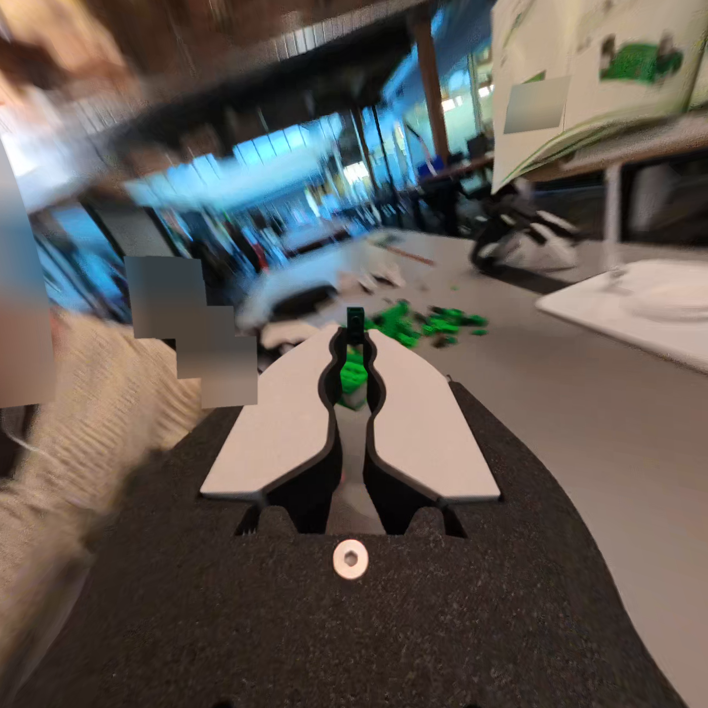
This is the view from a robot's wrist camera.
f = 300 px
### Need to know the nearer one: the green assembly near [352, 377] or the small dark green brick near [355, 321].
The small dark green brick.

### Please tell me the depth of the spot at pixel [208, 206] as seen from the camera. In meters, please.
~4.681m.

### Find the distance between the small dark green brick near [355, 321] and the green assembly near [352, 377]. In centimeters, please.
~5.5cm.

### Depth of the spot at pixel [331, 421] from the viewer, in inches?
~3.1in.

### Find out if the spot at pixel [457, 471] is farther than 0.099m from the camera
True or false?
False.

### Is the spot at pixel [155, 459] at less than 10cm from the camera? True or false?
False.

